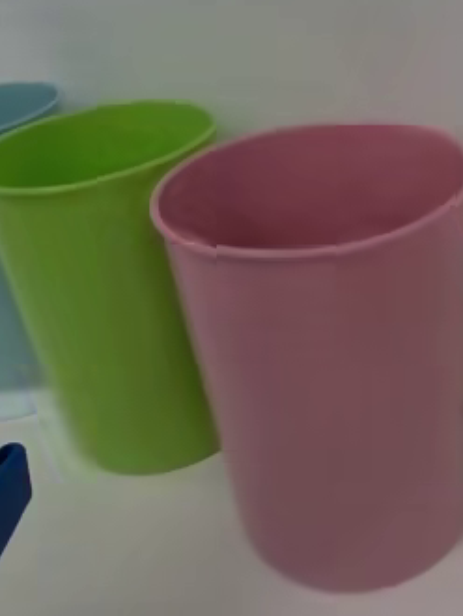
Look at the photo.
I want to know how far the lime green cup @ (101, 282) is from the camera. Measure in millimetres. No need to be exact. 443mm
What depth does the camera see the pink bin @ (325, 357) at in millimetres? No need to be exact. 330mm
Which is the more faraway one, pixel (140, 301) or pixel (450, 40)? pixel (140, 301)
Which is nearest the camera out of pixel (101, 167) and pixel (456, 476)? pixel (456, 476)
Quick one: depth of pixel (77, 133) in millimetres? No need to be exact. 530mm
